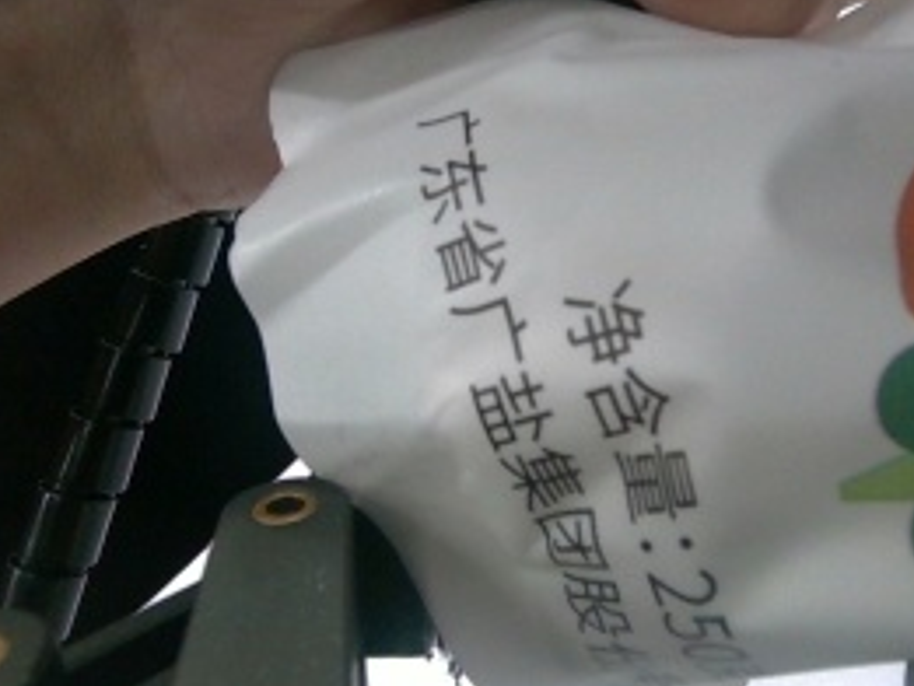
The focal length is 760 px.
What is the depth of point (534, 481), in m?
0.069
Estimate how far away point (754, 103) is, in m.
0.066
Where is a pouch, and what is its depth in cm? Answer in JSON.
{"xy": [705, 386], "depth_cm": 6.2}
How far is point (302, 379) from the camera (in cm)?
8.1
